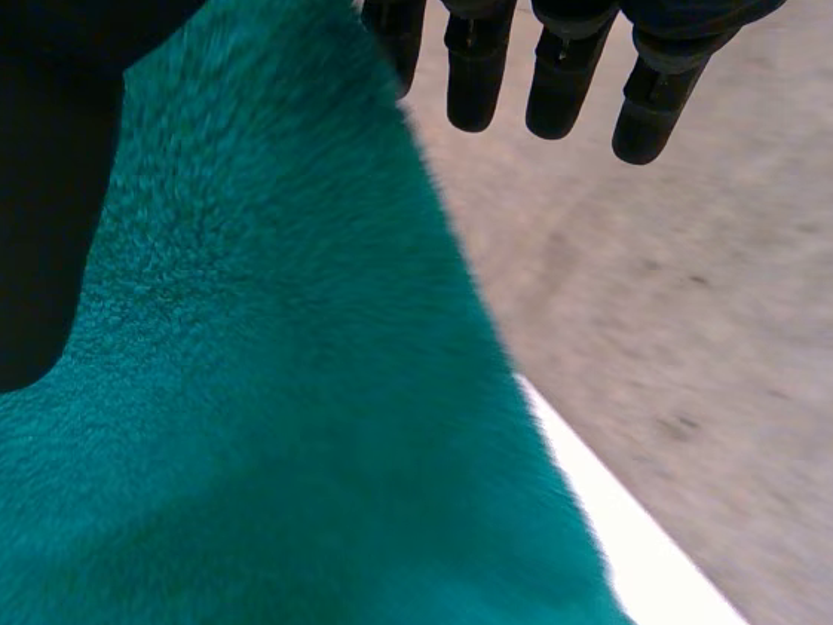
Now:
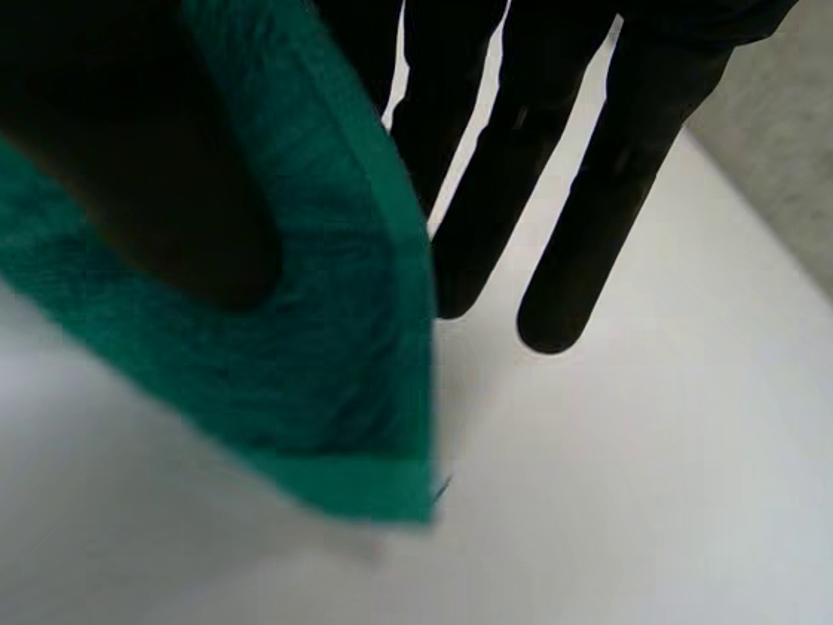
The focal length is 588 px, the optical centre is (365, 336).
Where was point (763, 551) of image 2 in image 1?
out of view
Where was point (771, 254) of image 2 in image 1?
[629, 520]
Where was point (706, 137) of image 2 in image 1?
[555, 398]
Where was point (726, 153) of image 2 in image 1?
[576, 414]
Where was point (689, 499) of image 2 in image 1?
out of view
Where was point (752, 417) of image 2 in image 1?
out of view
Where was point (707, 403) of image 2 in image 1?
out of view
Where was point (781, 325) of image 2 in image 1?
[646, 615]
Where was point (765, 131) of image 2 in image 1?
[605, 396]
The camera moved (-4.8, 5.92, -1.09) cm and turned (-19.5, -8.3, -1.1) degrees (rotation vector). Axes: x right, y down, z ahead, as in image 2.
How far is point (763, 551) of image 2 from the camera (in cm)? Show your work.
Match in image 1: out of view, so can't triangulate
Estimated depth ≈ 23.5 cm
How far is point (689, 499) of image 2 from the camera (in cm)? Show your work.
Match in image 1: out of view, so can't triangulate
Estimated depth ≈ 23.0 cm
